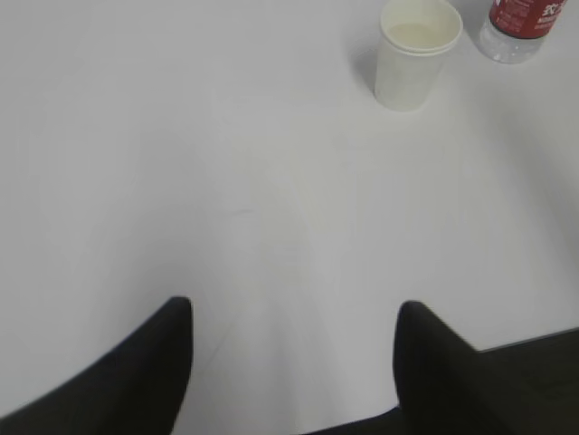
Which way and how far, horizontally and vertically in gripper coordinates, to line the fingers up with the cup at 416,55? The gripper should go 10.0cm to the right and 5.3cm up.
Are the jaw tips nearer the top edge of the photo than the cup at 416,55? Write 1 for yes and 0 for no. 0.
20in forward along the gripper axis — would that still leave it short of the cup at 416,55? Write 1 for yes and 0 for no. 0
